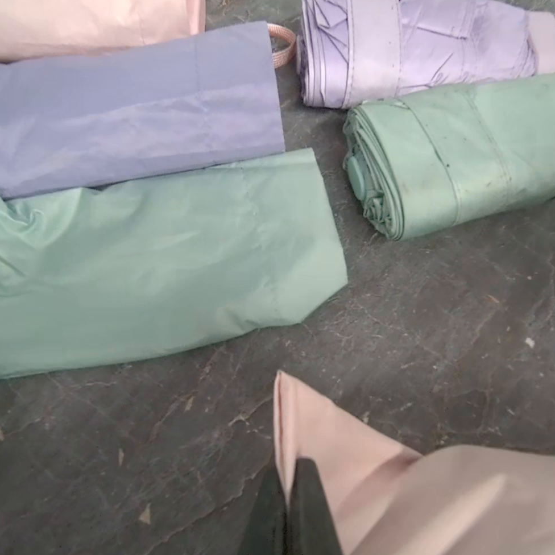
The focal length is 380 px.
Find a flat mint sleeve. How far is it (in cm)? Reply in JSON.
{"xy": [147, 274], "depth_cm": 18.3}
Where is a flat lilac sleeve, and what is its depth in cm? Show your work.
Pixel: (117, 114)
Edge pixels: (96, 55), (117, 181)
Size in the image = √((117 − 96)² + (181 − 55)²) = 128 px
Actual size ≈ 6.7 cm
Distance from the camera = focal length × actual size ÷ size in the image = 380 × 6.7 ÷ 128 = 19.9 cm
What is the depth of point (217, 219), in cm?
19.1
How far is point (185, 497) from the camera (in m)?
0.155
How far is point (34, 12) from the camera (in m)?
0.207
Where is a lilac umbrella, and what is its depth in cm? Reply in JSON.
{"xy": [420, 44], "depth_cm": 20.9}
